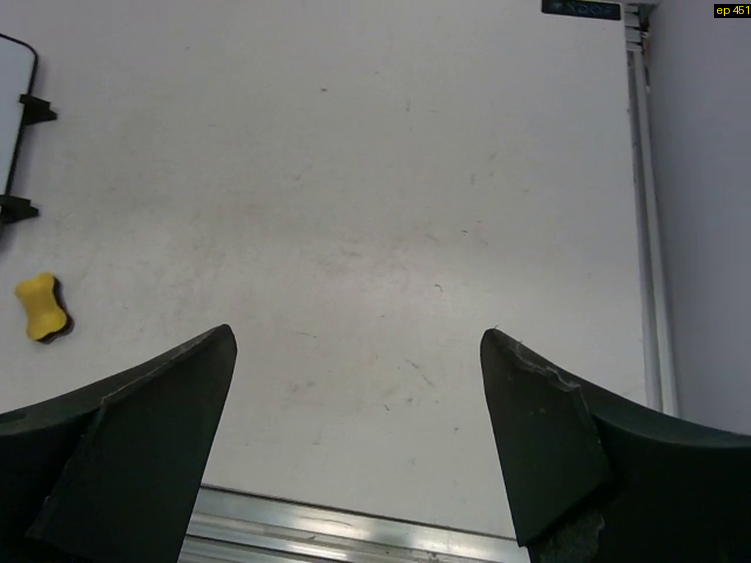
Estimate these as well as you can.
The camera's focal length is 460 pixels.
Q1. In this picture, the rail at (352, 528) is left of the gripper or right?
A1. left

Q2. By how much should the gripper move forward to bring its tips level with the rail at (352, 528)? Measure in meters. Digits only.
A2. 0.011

